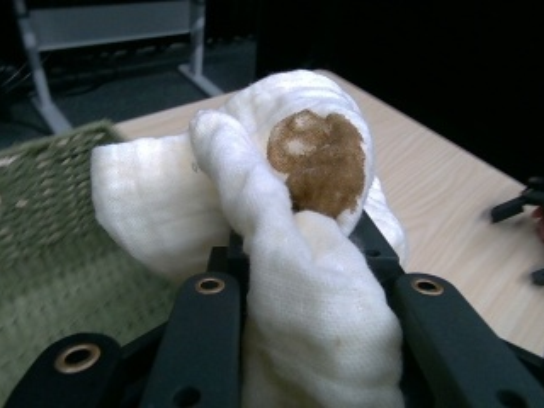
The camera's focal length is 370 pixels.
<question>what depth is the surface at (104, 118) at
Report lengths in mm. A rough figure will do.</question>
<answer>about 1605 millimeters</answer>
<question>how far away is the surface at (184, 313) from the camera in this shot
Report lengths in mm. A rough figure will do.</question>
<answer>about 66 millimeters</answer>
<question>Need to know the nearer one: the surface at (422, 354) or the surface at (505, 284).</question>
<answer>the surface at (422, 354)</answer>
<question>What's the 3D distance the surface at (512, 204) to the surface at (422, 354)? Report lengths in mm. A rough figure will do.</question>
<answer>about 498 millimeters</answer>
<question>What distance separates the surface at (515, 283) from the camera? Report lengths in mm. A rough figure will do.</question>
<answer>about 416 millimeters</answer>
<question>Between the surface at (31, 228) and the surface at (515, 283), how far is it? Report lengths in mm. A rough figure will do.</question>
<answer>about 495 millimeters</answer>
